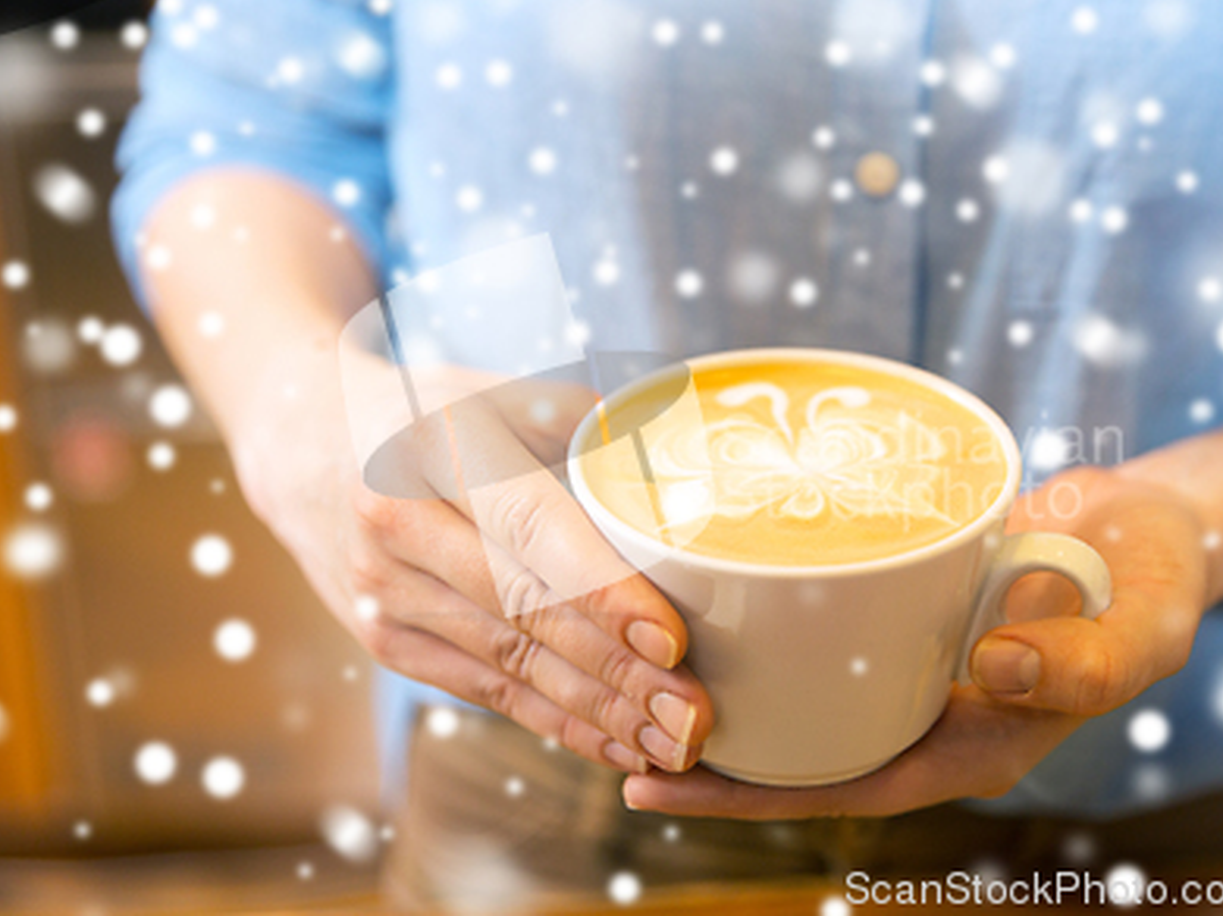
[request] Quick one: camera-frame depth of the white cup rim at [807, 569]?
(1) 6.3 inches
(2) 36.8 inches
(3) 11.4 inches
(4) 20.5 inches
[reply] 3
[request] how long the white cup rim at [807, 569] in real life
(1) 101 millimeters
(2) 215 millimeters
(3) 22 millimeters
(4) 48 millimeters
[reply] 1
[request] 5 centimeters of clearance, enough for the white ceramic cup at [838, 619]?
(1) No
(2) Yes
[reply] 1
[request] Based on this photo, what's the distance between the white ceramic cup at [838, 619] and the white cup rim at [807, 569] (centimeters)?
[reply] 1.6 centimeters
